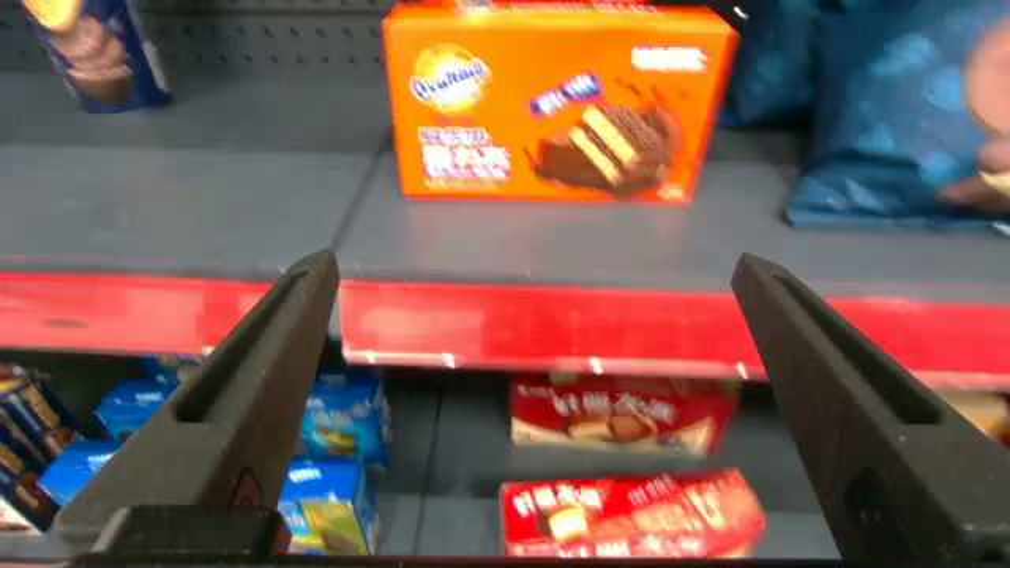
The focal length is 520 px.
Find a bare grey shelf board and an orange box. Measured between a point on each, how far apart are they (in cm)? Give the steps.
Bare grey shelf board: at (625, 245), depth ≈ 29.5 cm
Orange box: at (556, 95), depth ≈ 29.1 cm
Offset across the image ≈ 9.3 cm
Depth offset = 29.5 − 29.1 = 0.4 cm
Straight-line distance = √(offset across the image² + depth offset²) = √(9.3² + 0.4²) = 9.3 cm
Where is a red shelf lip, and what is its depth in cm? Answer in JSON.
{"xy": [591, 330], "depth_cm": 27.2}
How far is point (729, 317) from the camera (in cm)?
26.7
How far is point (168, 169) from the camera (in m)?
0.35
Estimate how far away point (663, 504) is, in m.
0.50
